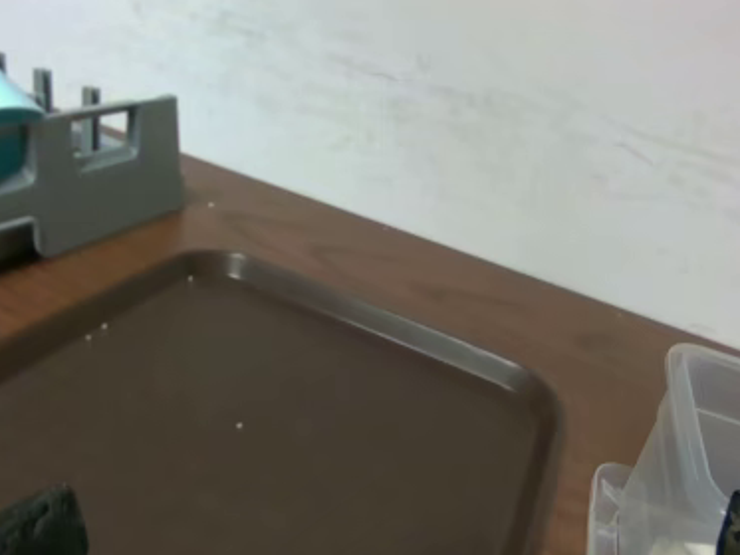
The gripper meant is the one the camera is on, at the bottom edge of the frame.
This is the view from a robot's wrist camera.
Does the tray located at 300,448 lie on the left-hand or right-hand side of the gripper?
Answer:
Confirmed: left.
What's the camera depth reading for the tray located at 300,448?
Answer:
Close to 34.7 cm.
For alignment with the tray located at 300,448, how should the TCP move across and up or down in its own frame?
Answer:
Shift 5.1 cm to the left and 14.1 cm down.
